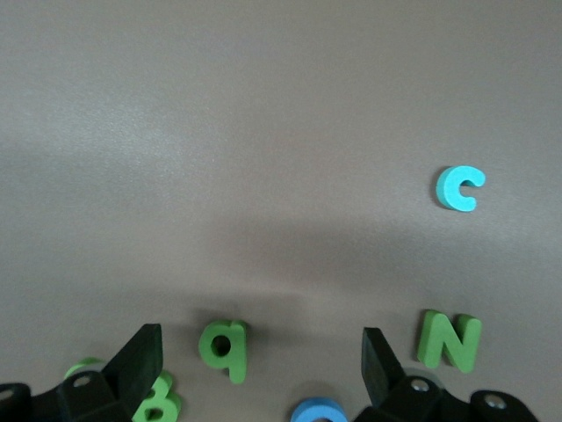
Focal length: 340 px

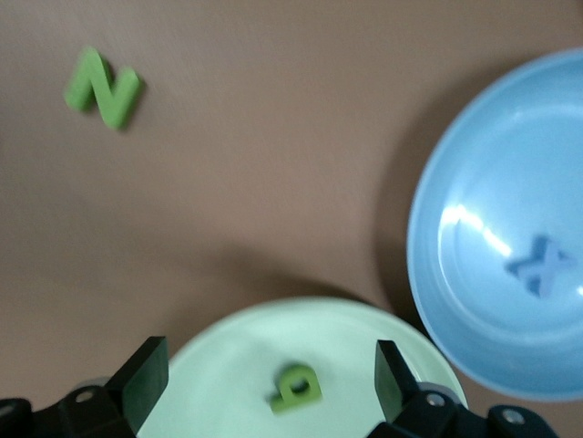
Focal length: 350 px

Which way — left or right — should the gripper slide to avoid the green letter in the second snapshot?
right
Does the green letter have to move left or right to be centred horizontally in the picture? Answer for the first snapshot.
left
